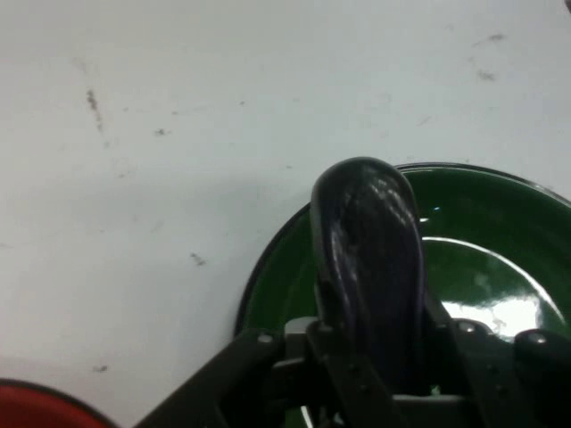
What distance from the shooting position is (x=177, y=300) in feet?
0.991

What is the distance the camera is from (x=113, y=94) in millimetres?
366

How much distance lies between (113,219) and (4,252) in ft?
0.208

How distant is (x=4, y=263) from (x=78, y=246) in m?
0.042

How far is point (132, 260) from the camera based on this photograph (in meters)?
0.312

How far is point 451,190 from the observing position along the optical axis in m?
0.303

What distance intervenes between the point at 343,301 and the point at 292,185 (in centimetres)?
18.5

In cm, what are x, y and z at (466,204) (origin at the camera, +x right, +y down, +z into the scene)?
(10.1, -0.5, 30.5)

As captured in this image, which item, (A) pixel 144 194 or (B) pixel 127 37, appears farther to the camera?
(B) pixel 127 37

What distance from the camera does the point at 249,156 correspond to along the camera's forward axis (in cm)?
34.2

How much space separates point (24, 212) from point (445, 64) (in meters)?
0.288

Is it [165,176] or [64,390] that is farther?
[165,176]

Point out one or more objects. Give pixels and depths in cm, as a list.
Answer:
- eggplant [371,267]: 15.8 cm
- green plate [500,233]: 30.5 cm

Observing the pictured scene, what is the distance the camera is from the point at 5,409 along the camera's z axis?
0.828ft

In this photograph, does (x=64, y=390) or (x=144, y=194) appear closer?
(x=64, y=390)

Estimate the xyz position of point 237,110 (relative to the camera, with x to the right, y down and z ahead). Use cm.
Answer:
(-3.2, -6.9, 35.8)

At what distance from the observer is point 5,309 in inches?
11.85

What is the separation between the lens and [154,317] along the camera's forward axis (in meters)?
0.298
